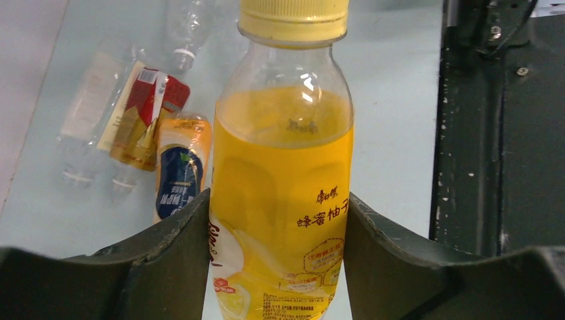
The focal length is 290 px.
Question: How long would a straight line from the surface at <241, 133> to the surface at <496, 231> be?
Answer: 321 millimeters.

Question: Could you estimate how far the surface at <494, 102> is from the camera?
Answer: 320 millimeters.

Question: Give the 3D distance separating the surface at <80, 191> and the surface at <91, 55>.
Answer: 260 millimeters.

Question: For this image, is the surface at <182, 293> less than 200 millimeters away from the camera?
Answer: Yes.

